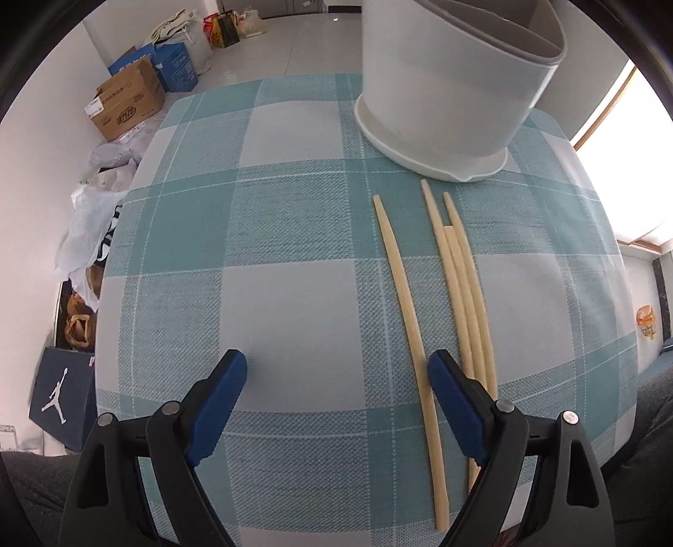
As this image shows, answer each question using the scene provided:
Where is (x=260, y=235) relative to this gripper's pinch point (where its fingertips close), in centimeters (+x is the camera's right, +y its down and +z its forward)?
(-4.1, -6.3, 0.4)

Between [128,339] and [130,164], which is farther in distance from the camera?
[130,164]

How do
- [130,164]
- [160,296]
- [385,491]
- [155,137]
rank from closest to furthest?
[385,491]
[160,296]
[155,137]
[130,164]

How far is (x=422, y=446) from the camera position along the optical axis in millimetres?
103

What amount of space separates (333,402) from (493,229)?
0.14 meters

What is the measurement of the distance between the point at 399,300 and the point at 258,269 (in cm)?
7.3

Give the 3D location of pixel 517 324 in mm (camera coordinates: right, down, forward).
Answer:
(103, 21, 120)

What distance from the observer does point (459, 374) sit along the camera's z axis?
89 millimetres

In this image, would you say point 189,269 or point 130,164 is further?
point 130,164

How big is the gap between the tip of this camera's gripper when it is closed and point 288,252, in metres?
0.06

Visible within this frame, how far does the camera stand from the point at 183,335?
0.12 m

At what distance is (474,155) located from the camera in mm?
118

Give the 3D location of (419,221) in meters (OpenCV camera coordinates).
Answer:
(0.047, -0.037, 0.138)

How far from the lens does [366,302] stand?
12.5cm

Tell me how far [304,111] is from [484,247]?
16.3cm

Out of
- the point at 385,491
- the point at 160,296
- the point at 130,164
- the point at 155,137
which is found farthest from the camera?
the point at 130,164

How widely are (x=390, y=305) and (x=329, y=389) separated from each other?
0.163ft

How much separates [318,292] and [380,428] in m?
0.07

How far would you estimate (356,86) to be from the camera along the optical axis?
179 millimetres

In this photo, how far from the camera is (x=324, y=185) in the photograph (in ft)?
0.47

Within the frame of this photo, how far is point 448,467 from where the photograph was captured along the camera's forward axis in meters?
0.10

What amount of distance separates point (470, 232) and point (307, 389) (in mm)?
124

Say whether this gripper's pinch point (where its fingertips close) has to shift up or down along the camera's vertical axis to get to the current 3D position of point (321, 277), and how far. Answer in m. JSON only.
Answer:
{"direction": "up", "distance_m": 0.039}

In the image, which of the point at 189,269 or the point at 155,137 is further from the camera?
the point at 155,137

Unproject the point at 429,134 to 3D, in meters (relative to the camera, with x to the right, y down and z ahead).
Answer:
(0.049, -0.080, 0.113)

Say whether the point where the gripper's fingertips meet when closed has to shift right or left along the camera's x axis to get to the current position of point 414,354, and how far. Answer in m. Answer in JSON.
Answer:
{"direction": "right", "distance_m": 0.038}

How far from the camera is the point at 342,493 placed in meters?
0.10
